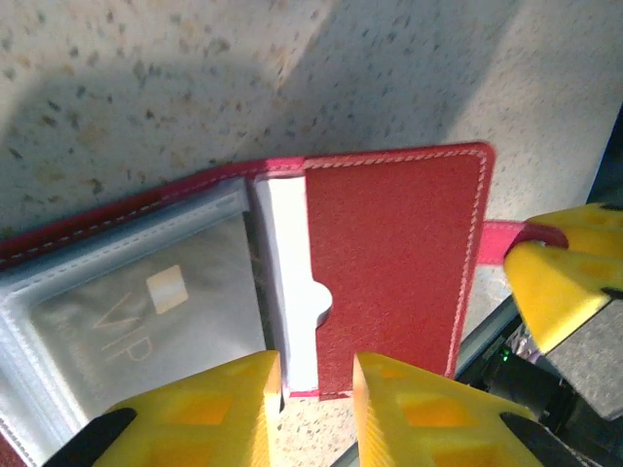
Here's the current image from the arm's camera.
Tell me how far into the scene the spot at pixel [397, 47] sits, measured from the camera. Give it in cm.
About 14.0 centimetres.
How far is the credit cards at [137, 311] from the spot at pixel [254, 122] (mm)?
About 59 millimetres.
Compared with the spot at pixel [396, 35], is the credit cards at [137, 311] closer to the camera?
Yes.
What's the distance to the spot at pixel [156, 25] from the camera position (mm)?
About 82 millimetres.
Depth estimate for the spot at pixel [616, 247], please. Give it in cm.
About 15.3 centimetres.
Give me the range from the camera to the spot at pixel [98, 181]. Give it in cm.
About 8.5 centimetres.
